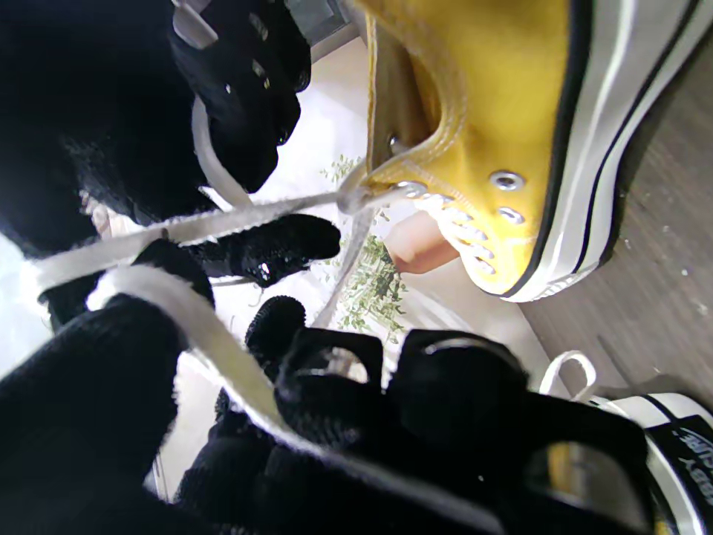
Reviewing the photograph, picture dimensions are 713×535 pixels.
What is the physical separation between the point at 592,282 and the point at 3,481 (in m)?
0.23

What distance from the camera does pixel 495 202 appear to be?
0.387 ft

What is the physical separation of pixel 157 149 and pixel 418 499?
122 mm

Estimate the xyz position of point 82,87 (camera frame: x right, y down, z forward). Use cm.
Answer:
(-7.9, -5.2, 11.1)

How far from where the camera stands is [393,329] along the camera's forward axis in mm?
514

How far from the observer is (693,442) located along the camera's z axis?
152 mm

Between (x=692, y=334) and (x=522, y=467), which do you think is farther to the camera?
(x=692, y=334)

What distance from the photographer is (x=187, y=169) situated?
131mm

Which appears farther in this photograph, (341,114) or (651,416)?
(341,114)

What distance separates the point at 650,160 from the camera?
121mm

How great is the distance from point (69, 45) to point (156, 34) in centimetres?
2.4

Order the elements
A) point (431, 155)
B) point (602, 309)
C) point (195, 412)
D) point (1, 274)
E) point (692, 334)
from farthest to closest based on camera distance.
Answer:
1. point (1, 274)
2. point (195, 412)
3. point (602, 309)
4. point (692, 334)
5. point (431, 155)

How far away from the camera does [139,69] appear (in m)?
0.12

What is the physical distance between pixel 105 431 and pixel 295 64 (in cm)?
12.4

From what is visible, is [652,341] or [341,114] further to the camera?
[341,114]

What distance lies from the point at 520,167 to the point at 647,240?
0.07 meters

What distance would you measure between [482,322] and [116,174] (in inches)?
16.90

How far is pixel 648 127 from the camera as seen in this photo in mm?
115

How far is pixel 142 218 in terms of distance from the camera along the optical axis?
0.421 feet

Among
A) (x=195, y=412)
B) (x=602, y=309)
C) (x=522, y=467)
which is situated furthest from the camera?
(x=195, y=412)

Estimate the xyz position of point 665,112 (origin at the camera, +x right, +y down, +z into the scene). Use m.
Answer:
(0.073, -0.037, 0.106)

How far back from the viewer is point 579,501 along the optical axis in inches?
2.39

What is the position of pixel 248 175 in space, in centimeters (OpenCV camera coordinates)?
(-3.7, -3.1, 13.6)
